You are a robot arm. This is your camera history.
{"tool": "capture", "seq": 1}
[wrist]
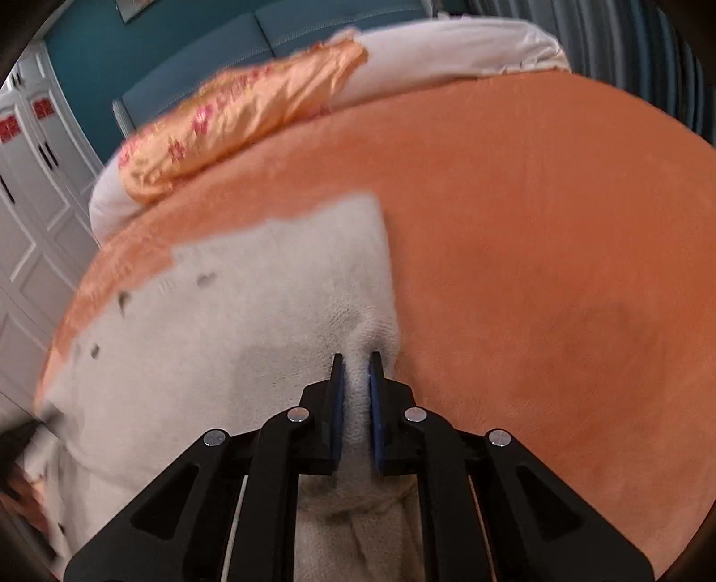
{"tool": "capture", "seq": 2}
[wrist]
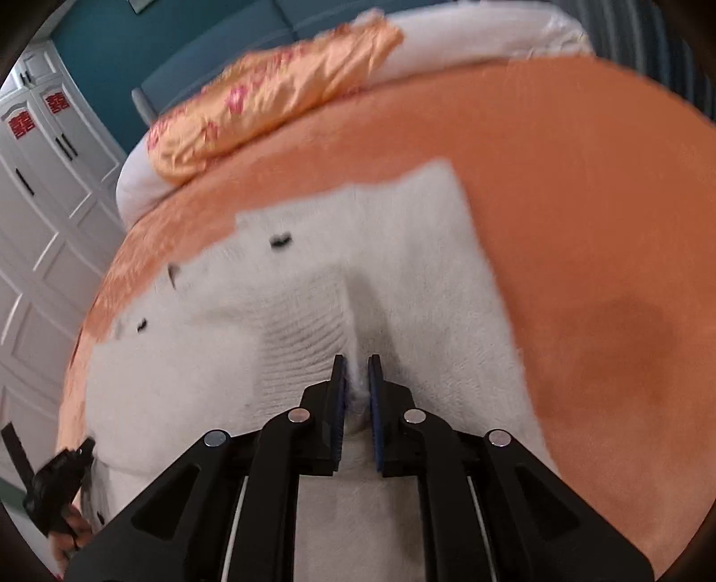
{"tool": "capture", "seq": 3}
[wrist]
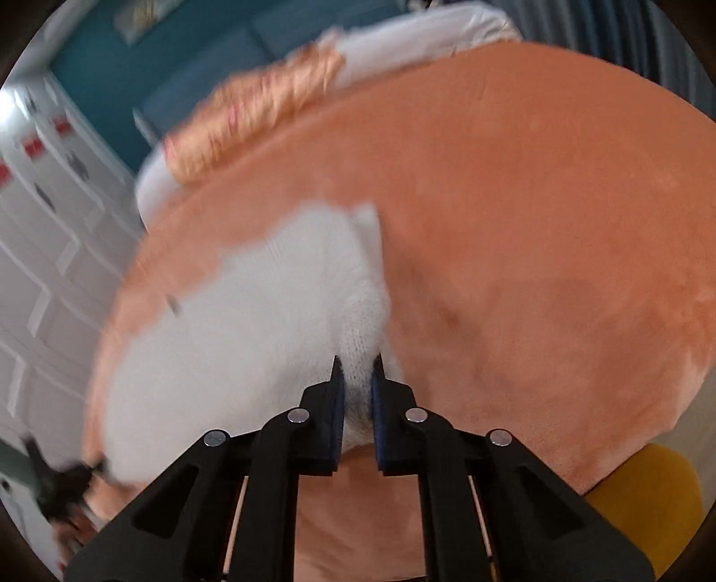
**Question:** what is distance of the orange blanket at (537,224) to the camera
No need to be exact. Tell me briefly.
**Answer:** It's roughly 186 mm from the lens.

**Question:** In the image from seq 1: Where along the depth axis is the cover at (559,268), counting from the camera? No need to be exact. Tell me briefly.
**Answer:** Roughly 127 mm.

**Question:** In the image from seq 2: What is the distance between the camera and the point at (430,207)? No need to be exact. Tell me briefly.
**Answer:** Around 168 mm.

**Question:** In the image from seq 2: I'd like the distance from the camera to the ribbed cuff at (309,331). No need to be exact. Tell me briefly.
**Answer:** Close to 155 mm.

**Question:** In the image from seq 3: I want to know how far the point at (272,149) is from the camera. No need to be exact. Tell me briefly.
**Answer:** 642 mm from the camera.

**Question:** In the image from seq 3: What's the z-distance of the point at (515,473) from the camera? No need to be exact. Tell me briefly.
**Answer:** Close to 53 mm.

